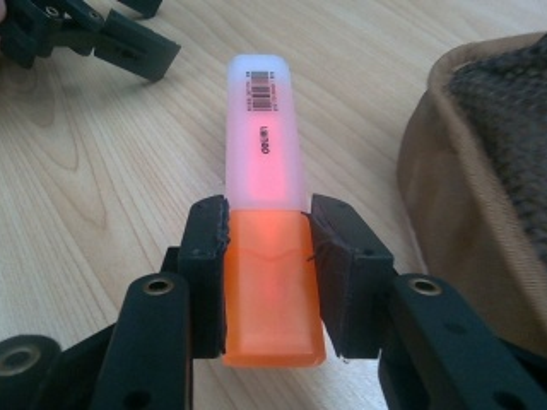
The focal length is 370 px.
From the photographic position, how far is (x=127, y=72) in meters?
0.213

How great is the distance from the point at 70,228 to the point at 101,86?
0.098 m

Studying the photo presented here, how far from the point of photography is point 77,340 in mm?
122

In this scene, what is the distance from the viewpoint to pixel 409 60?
0.211 m

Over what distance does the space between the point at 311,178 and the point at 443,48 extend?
11.9 cm

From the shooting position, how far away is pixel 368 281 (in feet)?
0.245

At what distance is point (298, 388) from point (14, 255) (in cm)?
12.4

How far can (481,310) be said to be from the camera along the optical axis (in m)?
0.111

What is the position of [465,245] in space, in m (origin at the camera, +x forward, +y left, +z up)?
(0.116, -0.057, -0.012)

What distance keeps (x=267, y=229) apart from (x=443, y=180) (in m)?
0.068

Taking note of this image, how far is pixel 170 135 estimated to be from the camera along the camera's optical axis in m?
0.182

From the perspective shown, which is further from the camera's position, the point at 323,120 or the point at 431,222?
the point at 323,120

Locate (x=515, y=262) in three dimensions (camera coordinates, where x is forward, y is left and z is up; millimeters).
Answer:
(100, -61, -15)

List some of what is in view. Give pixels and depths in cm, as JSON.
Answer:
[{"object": "pouch", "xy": [474, 171], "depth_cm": 11.5}, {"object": "translucent orange highlighter pen", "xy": [264, 197], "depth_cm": 9.6}]

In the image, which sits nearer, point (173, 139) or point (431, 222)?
point (431, 222)

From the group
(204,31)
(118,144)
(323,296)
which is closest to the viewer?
(323,296)

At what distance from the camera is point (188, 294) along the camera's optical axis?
6.7 centimetres

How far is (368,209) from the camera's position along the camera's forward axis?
15.6 centimetres
